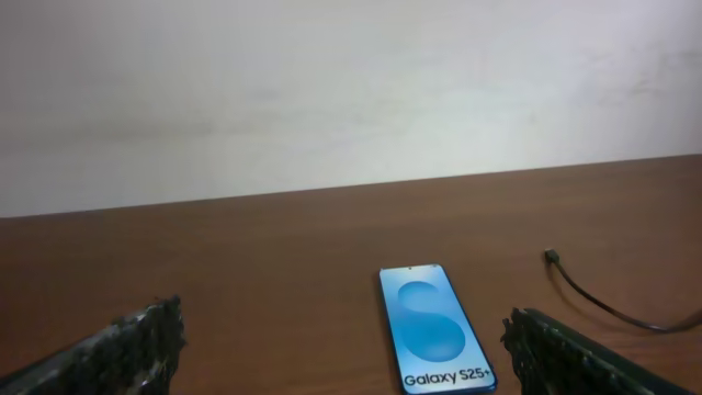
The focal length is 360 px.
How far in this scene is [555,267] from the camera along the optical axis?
413mm

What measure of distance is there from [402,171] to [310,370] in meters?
0.42

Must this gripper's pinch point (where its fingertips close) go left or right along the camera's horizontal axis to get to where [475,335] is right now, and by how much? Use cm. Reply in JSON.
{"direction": "right", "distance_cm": 11.5}

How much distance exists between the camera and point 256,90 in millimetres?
569

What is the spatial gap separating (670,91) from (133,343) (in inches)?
34.48

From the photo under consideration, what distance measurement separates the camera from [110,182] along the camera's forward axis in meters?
0.61

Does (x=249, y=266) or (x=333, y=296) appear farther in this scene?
(x=249, y=266)

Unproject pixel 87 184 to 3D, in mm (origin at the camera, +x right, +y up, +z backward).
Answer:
(-454, 24, -605)

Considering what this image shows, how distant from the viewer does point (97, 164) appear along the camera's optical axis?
593 millimetres

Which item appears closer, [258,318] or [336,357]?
[336,357]

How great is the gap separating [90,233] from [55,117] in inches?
7.52

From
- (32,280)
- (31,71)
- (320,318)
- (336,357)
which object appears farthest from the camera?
(31,71)

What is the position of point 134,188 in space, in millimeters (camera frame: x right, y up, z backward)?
(-379, 19, -616)

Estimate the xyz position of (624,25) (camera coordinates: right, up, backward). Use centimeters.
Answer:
(45.3, 28.7, -58.5)

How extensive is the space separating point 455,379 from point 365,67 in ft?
1.51

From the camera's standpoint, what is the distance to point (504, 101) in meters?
0.62

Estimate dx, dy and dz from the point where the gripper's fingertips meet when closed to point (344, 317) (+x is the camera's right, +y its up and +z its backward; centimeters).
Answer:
(-0.6, -8.7, -26.6)

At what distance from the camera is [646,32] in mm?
593

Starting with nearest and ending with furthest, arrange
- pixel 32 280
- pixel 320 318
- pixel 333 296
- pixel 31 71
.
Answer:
pixel 320 318 → pixel 333 296 → pixel 32 280 → pixel 31 71

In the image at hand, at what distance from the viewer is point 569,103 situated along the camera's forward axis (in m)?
0.63

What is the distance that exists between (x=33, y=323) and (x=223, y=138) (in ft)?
1.13

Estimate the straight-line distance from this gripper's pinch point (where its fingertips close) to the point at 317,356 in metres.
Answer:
0.25

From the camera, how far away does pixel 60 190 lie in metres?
0.60

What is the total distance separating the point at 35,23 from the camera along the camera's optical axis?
0.50 metres

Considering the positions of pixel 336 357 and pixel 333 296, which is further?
pixel 333 296

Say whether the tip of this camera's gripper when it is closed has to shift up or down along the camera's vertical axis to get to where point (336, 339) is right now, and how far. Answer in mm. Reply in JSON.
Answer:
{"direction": "down", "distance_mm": 100}

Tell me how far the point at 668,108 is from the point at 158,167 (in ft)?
3.04
